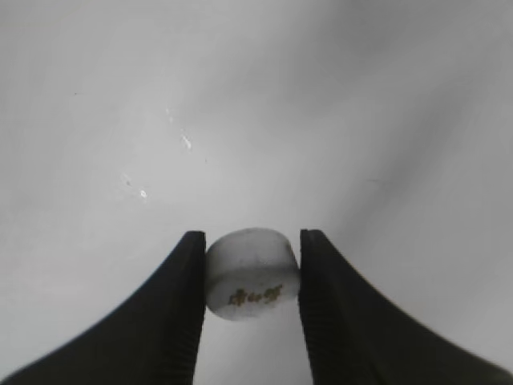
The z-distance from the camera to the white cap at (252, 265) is 0.10 meters.
